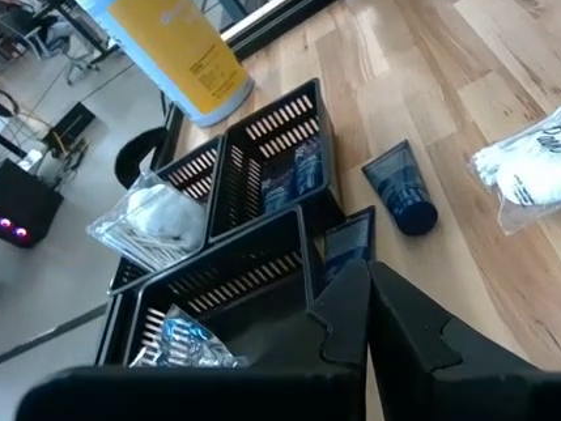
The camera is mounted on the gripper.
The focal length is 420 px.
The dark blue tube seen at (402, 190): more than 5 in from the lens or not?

Yes

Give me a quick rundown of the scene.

A black basket organizer with several compartments sits on a table, holding dark blue tubes, a clear bag of white items and some crinkled clear packaging. More dark tubes and another bag of white items lie on the table, next to a yellow and white container. The black gripper is in the foreground, and the floor with some equipment shows off to the left.

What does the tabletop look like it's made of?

It looks like wood, or a wood-look laminate, in light brown strips.

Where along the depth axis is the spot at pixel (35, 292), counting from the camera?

113.4 in

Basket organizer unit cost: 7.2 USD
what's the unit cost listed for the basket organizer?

It's listed at 7.2 USD.

